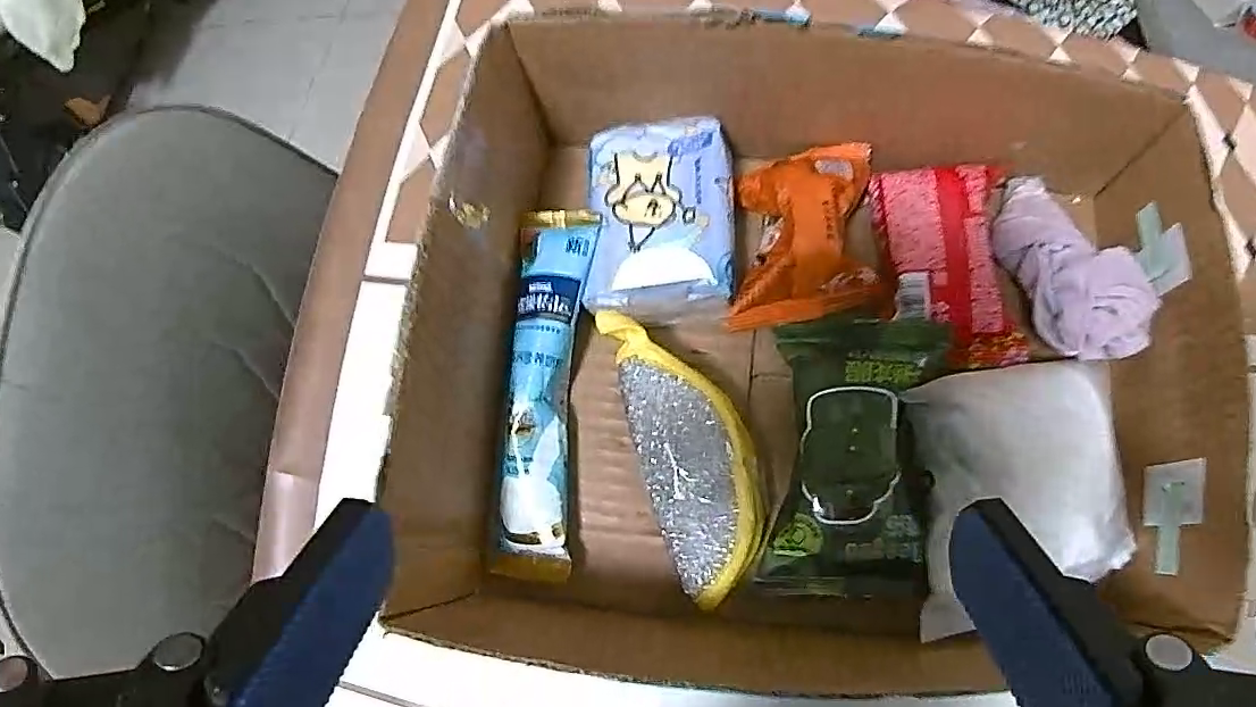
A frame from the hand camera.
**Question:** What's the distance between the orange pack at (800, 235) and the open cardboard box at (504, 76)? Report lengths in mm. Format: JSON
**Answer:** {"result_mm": 145}

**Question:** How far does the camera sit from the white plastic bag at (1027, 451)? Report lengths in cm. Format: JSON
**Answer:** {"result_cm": 23.9}

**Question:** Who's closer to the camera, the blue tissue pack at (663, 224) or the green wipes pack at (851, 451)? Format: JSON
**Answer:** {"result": "green wipes pack"}

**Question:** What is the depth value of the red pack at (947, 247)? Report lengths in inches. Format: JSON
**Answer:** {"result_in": 11.7}

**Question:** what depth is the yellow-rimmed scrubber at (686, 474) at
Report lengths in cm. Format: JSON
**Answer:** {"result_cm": 27.4}

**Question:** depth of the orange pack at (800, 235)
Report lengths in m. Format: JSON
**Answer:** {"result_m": 0.290}

